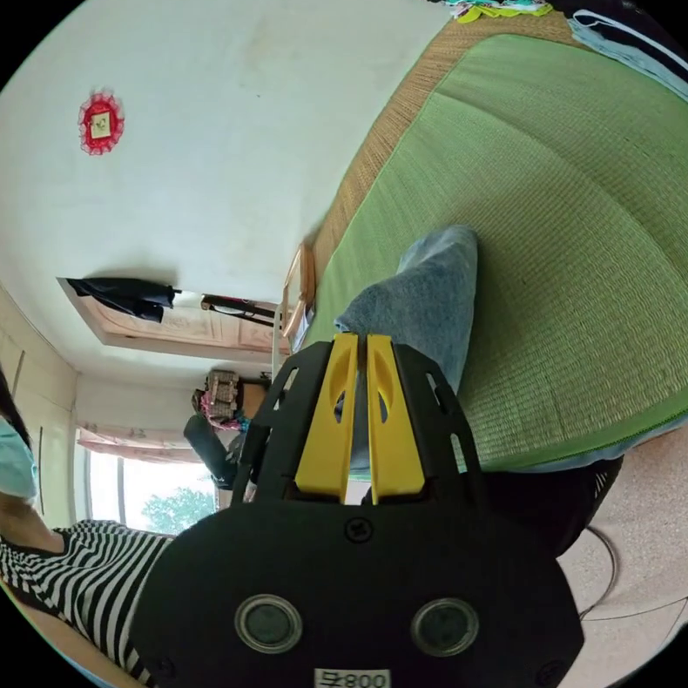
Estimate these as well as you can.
Looking at this photo, is pixel [444, 193] farther from the camera than pixel [269, 307]? True or false?

False.

Depth to pixel [489, 395], please. Use cm. Digits only.

26.6

Which is further off, pixel [164, 402] or pixel [529, 166]?

pixel [164, 402]

Which lies at the greater depth: pixel [470, 199] or pixel [251, 143]?

pixel [251, 143]

